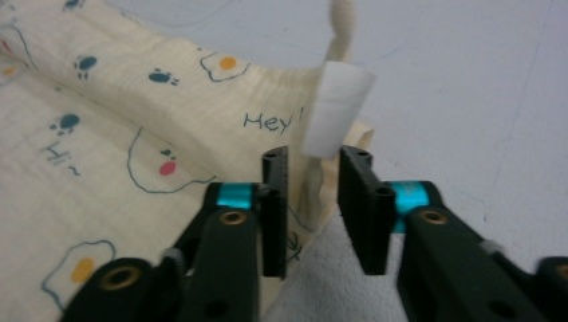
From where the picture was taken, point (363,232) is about 3.1 in away.
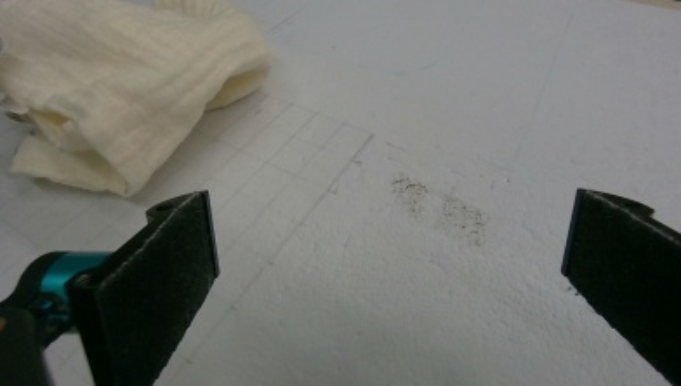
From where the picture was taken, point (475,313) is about 5.8 in away.
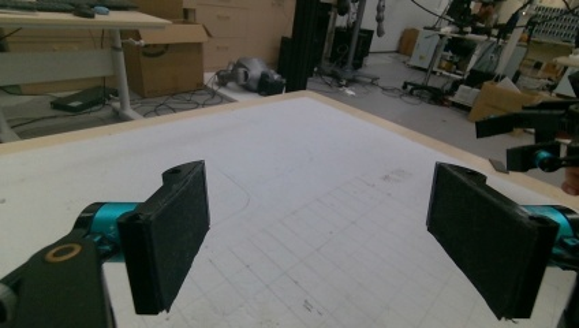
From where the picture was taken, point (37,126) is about 66.8 in away.
